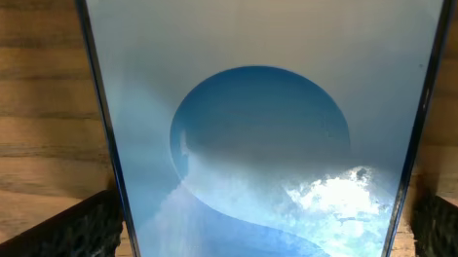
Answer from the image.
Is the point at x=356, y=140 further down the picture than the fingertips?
no
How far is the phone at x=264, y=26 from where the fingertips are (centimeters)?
6
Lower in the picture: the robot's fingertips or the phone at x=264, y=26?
the robot's fingertips
